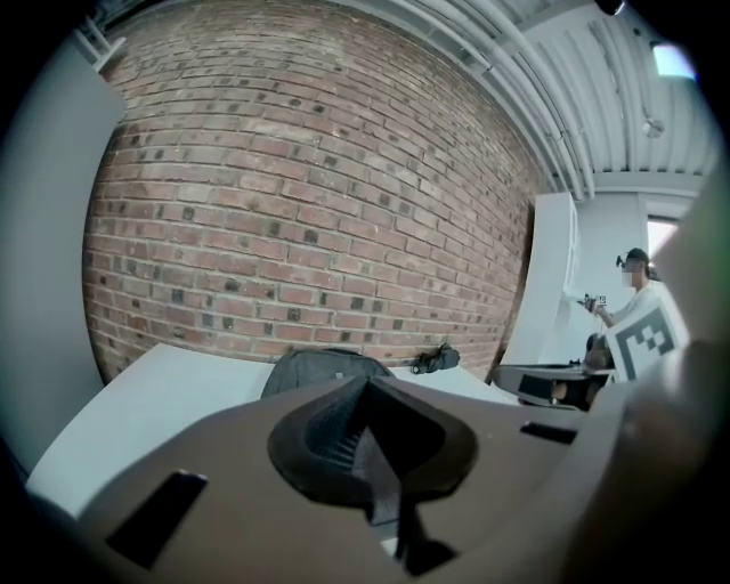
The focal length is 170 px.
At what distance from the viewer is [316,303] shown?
51.4 centimetres

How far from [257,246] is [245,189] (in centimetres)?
16.5

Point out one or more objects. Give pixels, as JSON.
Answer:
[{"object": "grey strap", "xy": [379, 485]}]

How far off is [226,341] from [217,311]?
0.315 feet

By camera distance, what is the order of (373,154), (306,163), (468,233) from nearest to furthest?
(306,163) < (373,154) < (468,233)

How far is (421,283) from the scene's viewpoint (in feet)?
2.12

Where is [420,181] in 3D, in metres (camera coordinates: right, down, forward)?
(0.206, -0.407, 0.558)

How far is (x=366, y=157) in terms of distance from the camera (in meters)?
0.47

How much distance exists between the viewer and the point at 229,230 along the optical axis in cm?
38.4

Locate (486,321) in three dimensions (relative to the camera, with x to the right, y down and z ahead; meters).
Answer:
(0.720, 0.174, 0.889)

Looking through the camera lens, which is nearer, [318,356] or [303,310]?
[318,356]

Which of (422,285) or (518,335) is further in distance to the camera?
(518,335)

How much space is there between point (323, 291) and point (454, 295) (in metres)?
0.58

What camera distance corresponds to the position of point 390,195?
0.53 metres

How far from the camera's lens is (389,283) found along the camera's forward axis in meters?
0.59

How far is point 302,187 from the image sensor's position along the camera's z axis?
430 mm

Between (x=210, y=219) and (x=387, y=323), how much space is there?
2.131 feet

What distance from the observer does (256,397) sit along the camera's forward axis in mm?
343
